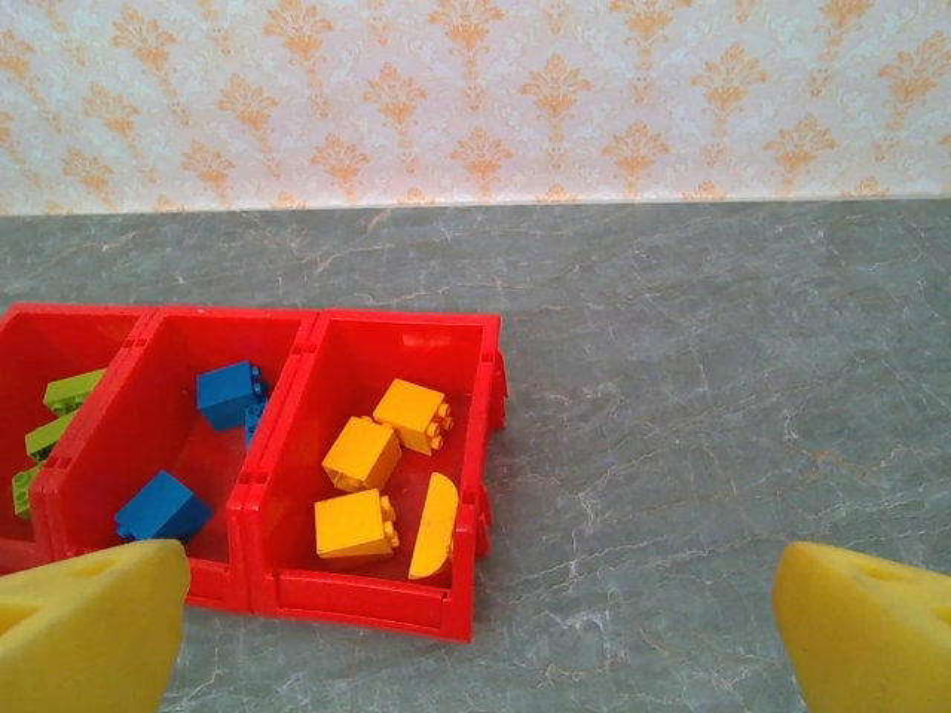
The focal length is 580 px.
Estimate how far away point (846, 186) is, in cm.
53.2
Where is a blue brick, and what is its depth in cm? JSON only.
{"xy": [167, 511], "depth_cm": 35.2}
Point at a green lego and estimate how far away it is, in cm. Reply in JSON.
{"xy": [64, 397], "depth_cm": 41.8}
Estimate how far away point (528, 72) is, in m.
0.487
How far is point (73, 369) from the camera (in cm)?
45.3
